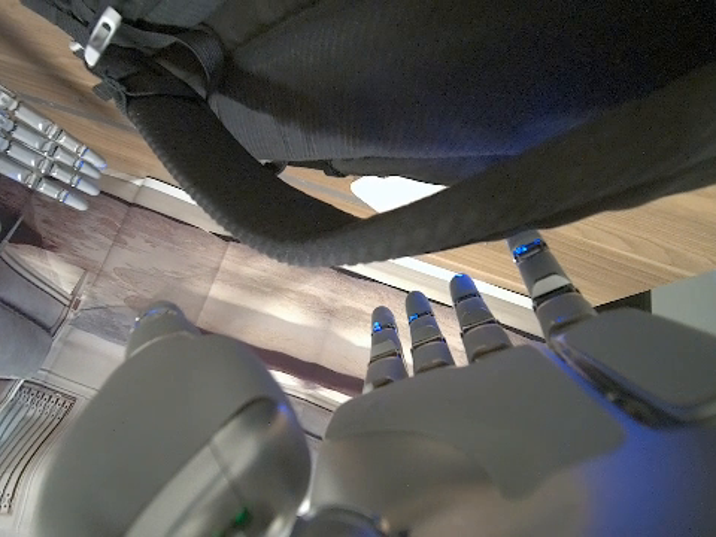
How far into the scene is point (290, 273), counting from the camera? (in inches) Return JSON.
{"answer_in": 24.1}
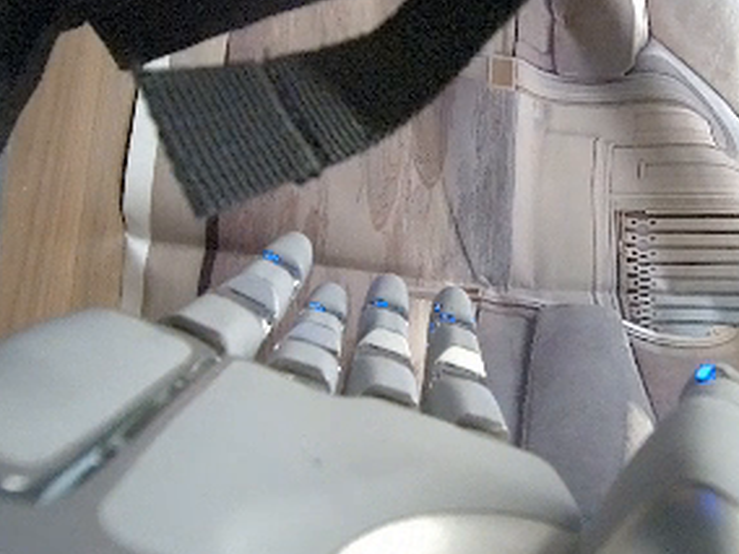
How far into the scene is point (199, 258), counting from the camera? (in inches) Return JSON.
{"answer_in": 18.2}
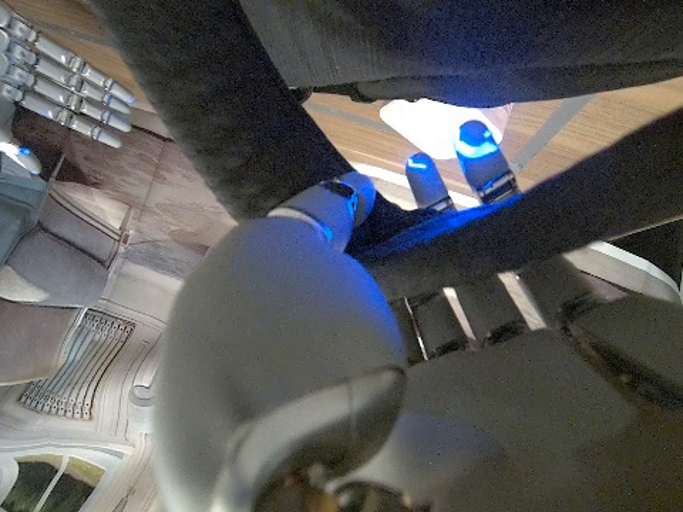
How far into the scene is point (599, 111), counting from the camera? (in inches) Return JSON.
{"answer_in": 10.9}
